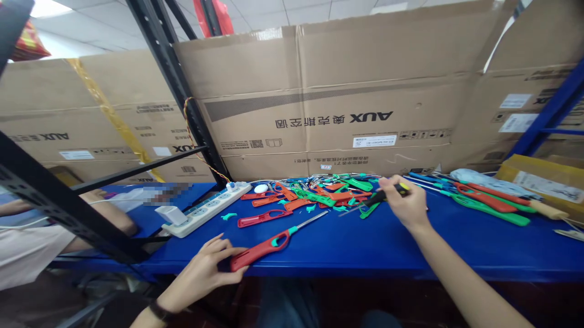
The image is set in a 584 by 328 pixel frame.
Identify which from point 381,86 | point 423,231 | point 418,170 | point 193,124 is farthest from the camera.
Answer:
point 418,170

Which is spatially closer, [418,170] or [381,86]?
[381,86]

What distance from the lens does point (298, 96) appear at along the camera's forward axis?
0.462m

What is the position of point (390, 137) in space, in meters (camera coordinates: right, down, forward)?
(0.329, -0.123, 0.515)

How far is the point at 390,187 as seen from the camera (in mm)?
228

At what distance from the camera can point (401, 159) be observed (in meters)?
0.566

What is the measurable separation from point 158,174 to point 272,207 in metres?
0.649

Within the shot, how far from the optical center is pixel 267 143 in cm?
55.6

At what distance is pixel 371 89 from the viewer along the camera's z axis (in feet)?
1.419

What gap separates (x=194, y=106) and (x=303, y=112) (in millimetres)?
371

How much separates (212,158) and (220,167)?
6.0cm

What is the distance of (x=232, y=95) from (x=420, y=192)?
1.920 ft

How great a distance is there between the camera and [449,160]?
57.6cm

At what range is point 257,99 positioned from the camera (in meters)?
0.477

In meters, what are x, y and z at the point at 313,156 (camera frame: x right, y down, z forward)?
(0.064, -0.041, 0.579)

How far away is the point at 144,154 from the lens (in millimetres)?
639

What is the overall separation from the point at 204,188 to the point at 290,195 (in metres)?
0.414

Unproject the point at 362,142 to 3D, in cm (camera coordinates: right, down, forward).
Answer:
(23.8, -10.1, 53.0)

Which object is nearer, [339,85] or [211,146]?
[339,85]

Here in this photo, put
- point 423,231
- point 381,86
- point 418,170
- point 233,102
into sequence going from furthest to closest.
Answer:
1. point 418,170
2. point 233,102
3. point 381,86
4. point 423,231

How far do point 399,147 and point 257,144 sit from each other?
1.719 feet

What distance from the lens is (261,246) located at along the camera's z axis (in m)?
0.318

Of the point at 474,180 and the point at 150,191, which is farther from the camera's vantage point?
the point at 150,191
